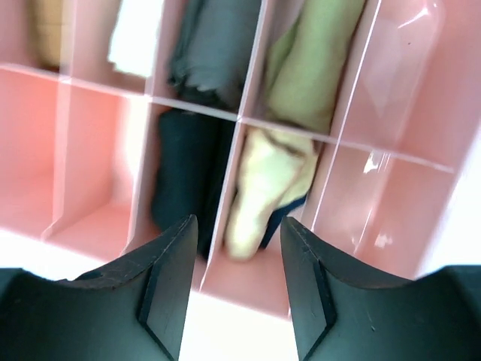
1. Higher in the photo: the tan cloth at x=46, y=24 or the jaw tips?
The tan cloth at x=46, y=24.
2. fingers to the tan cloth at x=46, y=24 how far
19.5 centimetres.
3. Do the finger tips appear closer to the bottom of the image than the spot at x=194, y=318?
No.
